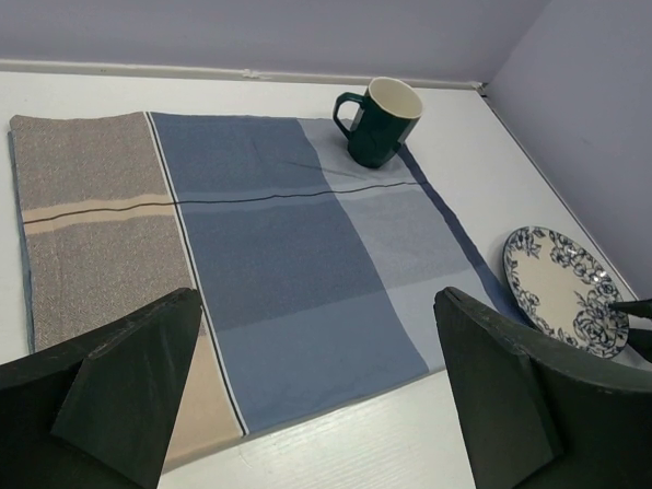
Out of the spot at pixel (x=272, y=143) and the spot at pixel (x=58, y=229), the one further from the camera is the spot at pixel (x=272, y=143).
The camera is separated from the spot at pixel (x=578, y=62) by 769 millimetres.
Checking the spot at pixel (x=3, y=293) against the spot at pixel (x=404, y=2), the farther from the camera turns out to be the spot at pixel (x=404, y=2).
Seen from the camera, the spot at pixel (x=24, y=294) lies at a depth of 388 millimetres.
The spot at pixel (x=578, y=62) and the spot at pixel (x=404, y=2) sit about 349 millimetres from each other.
